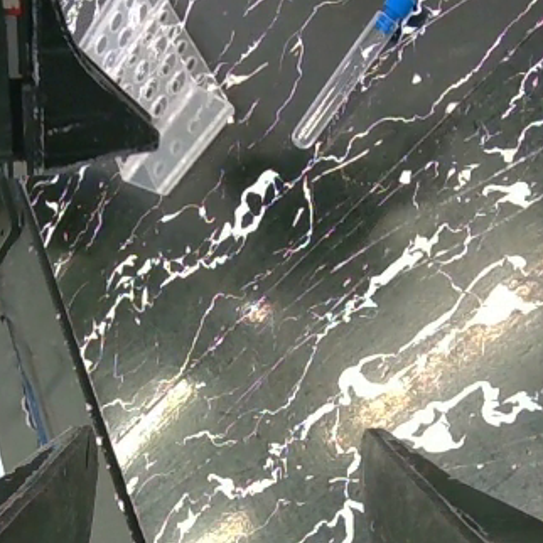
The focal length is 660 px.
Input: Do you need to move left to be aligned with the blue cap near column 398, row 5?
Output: no
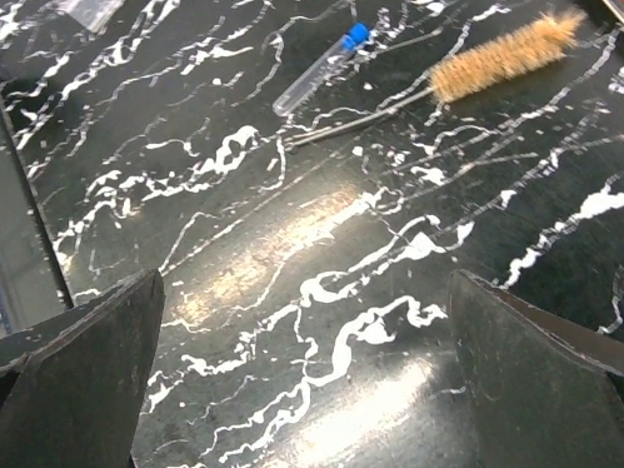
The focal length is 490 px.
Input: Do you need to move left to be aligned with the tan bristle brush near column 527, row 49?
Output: no
